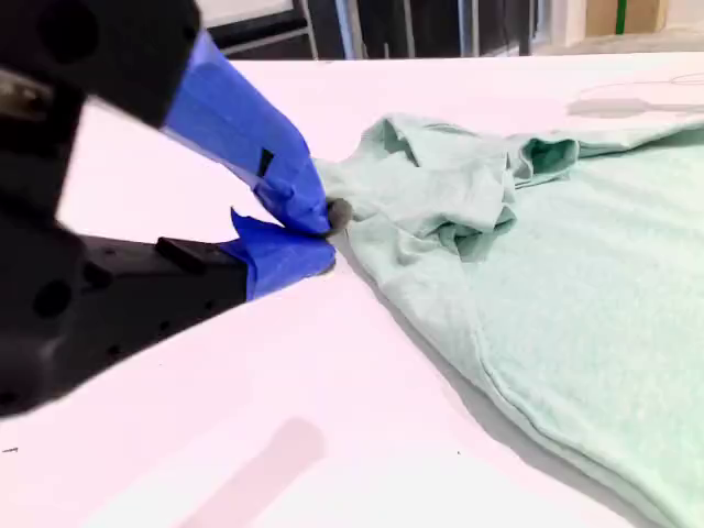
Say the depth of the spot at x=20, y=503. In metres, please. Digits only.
0.115
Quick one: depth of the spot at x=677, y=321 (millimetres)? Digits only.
119
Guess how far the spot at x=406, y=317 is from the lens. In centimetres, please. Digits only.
14.1
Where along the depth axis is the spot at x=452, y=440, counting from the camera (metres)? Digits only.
0.104
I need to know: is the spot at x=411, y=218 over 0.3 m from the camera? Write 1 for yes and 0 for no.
0
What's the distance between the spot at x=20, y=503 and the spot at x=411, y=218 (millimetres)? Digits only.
152
